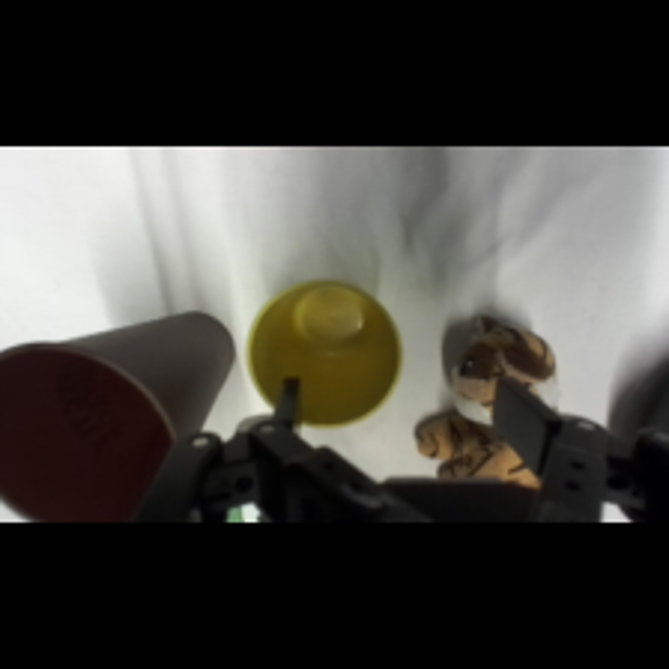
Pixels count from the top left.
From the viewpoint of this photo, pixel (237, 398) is 11 inches away.
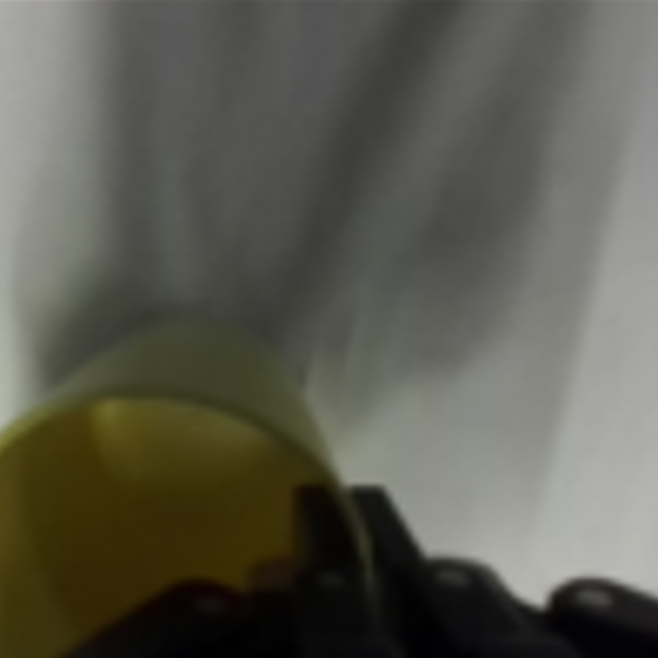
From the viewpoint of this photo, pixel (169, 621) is 4 inches away.
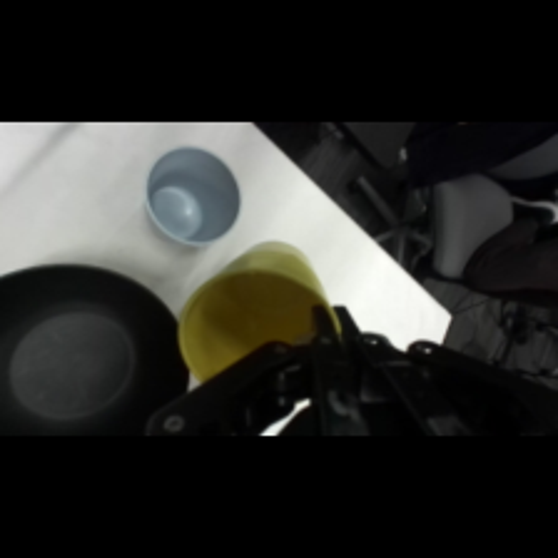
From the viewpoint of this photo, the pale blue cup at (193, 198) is 12 inches away.
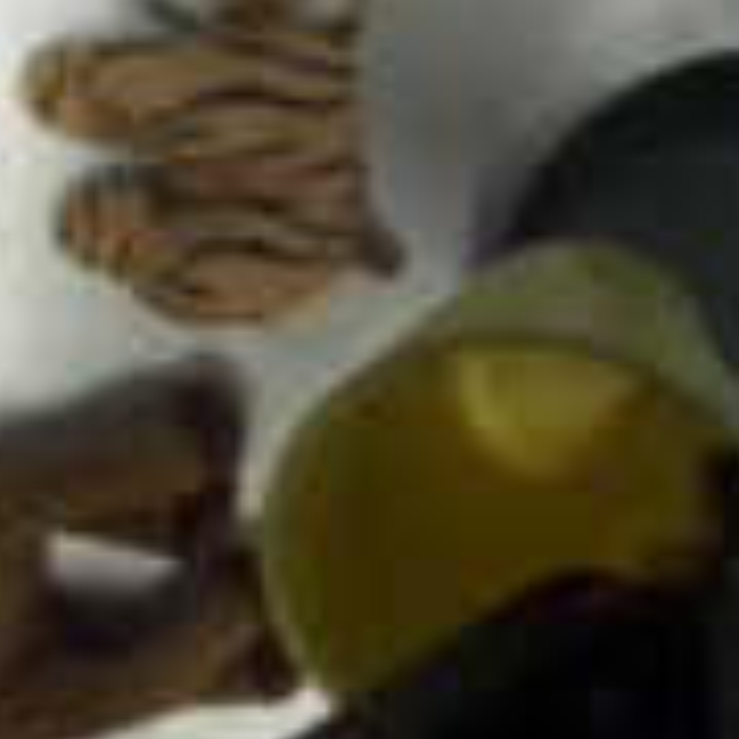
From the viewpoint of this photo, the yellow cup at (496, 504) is 8 inches away.
